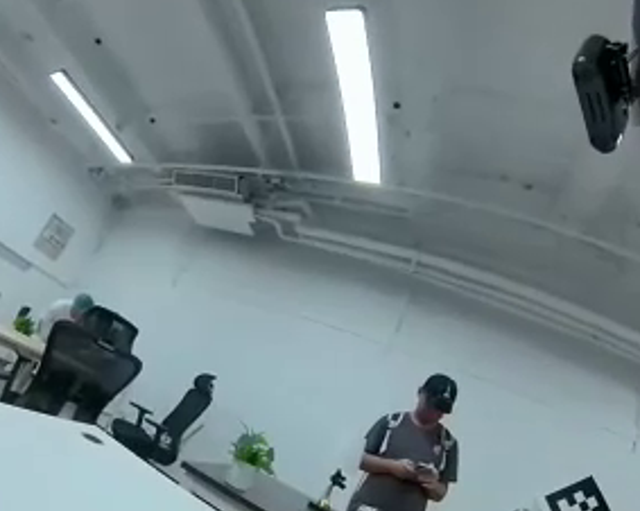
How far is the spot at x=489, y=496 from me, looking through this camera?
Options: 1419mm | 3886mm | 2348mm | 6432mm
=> 2348mm
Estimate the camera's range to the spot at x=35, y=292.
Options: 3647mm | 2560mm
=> 3647mm
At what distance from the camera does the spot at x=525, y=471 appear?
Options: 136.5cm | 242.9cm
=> 242.9cm
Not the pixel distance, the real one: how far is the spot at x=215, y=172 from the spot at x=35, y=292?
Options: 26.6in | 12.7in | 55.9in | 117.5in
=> 117.5in
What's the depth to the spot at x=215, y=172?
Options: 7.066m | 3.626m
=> 3.626m
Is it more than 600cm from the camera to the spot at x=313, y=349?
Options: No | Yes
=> No
